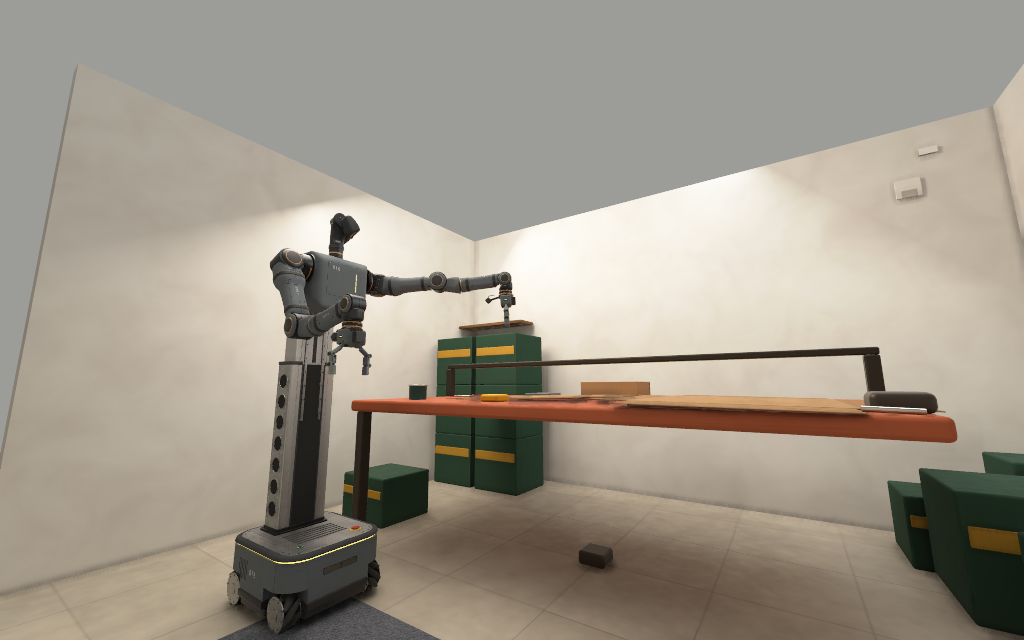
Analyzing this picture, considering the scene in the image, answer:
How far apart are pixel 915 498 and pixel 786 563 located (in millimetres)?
656

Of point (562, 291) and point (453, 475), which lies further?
point (562, 291)

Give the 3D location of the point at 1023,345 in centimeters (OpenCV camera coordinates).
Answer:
(269.4, 13.4, 211.3)

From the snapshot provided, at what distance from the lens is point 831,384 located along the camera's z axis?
2.536 m

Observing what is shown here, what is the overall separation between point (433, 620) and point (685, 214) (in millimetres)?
3073

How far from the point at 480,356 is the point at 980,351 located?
3.090m

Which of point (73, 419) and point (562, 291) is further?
point (562, 291)

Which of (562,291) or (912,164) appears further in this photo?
(562,291)

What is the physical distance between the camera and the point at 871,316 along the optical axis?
97.25 inches

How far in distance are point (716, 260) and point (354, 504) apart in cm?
289.3

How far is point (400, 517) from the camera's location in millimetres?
2479

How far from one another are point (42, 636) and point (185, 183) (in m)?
2.078

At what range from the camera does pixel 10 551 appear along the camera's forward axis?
165.8 centimetres

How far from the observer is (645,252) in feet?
10.901

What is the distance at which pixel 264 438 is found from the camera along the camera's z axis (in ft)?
8.170

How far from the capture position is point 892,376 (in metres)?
2.382

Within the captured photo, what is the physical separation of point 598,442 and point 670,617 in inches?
74.19

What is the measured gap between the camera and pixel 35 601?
1585 millimetres

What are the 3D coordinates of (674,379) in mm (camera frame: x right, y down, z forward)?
(1242, 455, 3066)

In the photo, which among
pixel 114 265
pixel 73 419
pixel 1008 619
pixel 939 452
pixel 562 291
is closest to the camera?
pixel 1008 619

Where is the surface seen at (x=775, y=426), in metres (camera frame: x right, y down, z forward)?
(0.726, 0.294, 1.106)

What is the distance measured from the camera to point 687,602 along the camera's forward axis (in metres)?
1.559

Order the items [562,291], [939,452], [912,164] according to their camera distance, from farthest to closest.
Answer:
1. [562,291]
2. [912,164]
3. [939,452]
